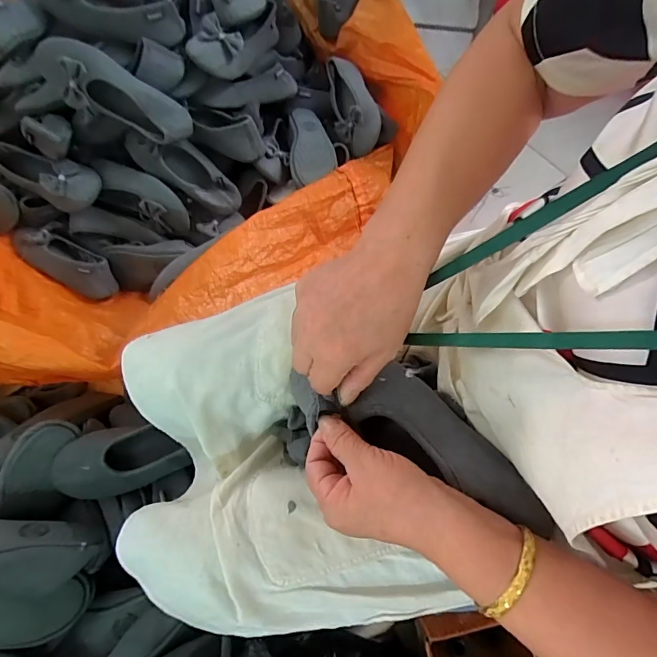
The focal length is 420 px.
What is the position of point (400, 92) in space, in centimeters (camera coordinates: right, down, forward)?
(16.8, -54.7, 98.2)

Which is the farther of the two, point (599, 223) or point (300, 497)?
point (300, 497)

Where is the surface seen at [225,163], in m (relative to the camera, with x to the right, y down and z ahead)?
(-0.219, -0.350, 0.895)

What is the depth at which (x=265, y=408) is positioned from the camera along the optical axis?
42.9 centimetres

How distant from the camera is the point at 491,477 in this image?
0.32m

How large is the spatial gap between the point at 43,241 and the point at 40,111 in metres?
0.25

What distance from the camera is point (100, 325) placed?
79.7 cm

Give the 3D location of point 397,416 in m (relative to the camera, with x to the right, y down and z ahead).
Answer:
(0.056, 0.071, 0.341)

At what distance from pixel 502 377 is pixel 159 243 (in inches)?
29.13

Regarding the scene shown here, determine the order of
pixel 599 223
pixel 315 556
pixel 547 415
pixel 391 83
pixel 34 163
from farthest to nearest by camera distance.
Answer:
pixel 391 83
pixel 34 163
pixel 315 556
pixel 547 415
pixel 599 223

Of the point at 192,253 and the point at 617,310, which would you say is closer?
the point at 617,310

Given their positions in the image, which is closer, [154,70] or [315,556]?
[315,556]

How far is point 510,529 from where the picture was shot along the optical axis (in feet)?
0.93

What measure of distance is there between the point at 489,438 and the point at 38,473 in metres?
0.63

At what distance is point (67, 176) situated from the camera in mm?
810

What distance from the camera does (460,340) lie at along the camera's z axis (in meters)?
0.27

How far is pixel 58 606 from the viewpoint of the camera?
0.56 metres

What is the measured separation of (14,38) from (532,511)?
1001mm

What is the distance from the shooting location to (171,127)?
30.07 inches

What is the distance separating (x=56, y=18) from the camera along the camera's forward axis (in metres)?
0.75

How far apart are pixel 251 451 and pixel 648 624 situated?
345mm

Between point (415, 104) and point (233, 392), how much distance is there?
906 millimetres

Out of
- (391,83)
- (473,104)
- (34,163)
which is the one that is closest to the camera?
(473,104)
